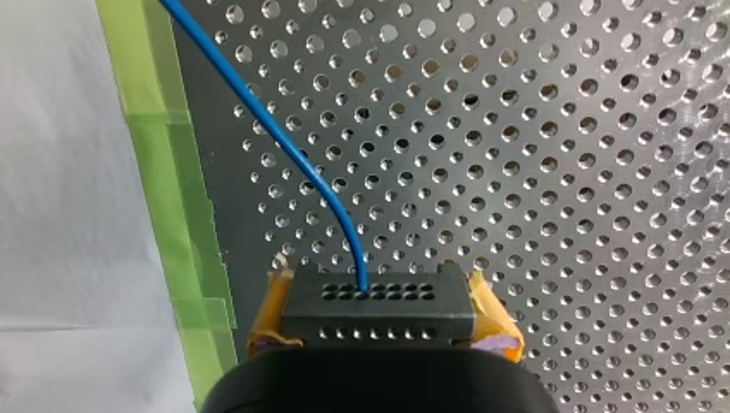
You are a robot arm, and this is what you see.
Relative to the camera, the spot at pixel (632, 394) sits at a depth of 35.2 centimetres.
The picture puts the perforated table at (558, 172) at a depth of 29.4 centimetres.
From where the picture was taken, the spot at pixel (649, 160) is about 28.5 centimetres away.
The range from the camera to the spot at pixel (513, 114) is 28.3 centimetres.
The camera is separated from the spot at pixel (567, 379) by 35.3 centimetres.
